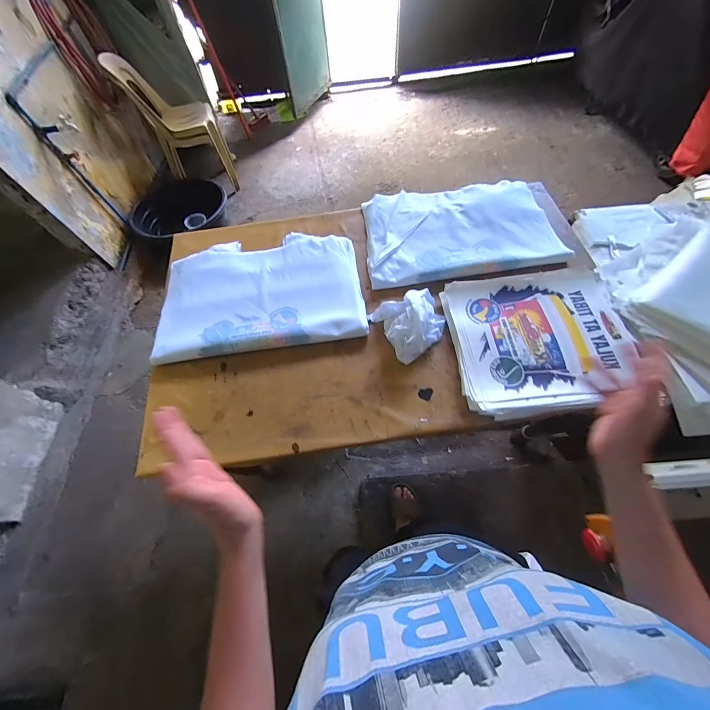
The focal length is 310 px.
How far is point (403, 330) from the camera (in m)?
0.736
